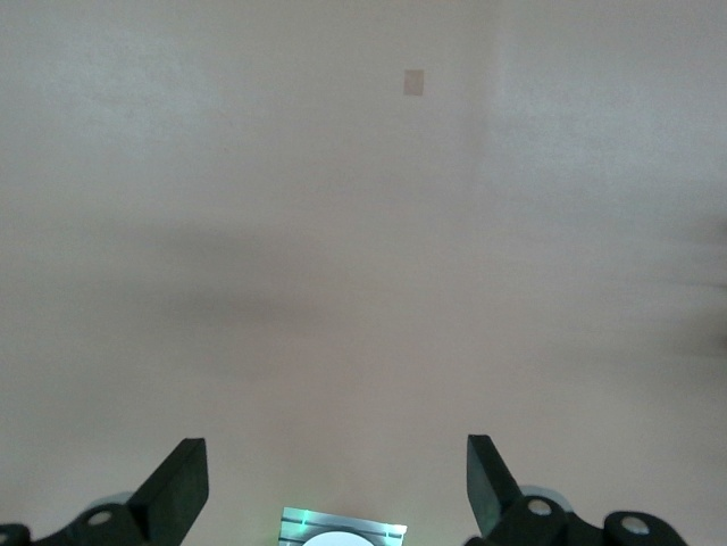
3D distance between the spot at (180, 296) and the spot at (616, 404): 63.7 centimetres
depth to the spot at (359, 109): 54.9 centimetres
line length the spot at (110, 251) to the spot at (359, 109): 39.1 centimetres
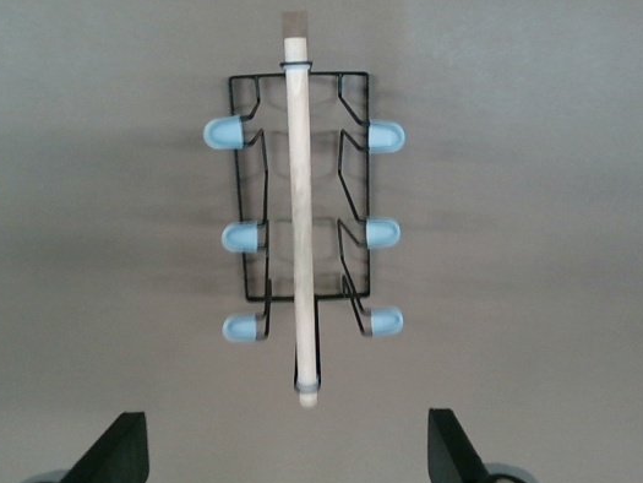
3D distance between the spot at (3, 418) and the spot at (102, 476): 55.1 centimetres
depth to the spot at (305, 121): 29.1 centimetres
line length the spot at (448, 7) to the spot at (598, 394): 46.5 centimetres
